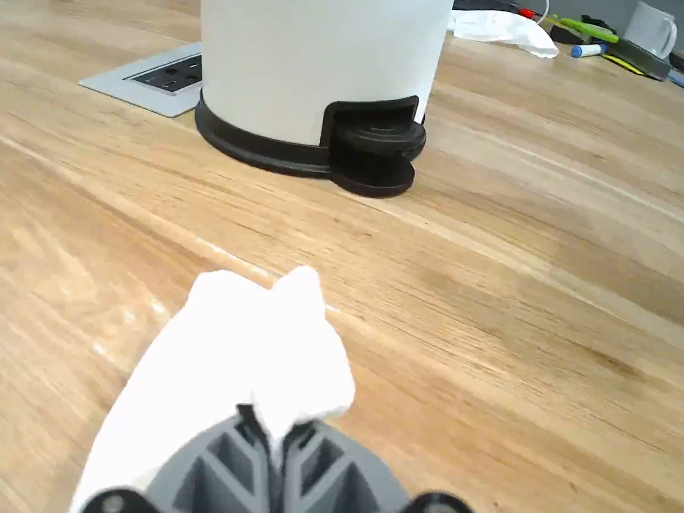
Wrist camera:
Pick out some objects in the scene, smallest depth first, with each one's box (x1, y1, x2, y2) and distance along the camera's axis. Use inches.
white tissue: [449, 10, 558, 58], 24.2 in
white mug: [623, 1, 677, 58], 27.1 in

